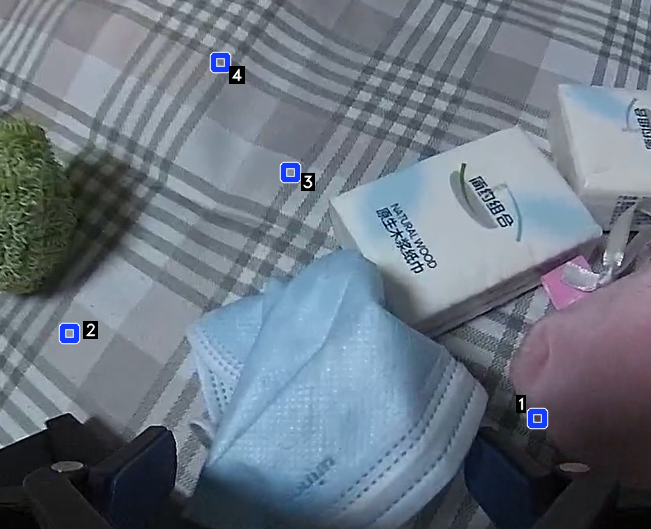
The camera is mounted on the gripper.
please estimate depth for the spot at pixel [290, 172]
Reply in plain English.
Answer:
The spot at pixel [290, 172] sits about 0.218 m away.
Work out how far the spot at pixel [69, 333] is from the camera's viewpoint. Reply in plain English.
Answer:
0.194 m from the camera.
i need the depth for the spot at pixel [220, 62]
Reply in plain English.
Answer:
It's 0.234 m away.
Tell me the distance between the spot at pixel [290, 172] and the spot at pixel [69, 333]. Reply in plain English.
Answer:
Roughly 0.102 m.
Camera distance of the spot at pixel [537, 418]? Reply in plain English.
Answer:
Around 0.150 m.
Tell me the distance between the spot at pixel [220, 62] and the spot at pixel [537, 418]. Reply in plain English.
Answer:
They're about 0.186 m apart.
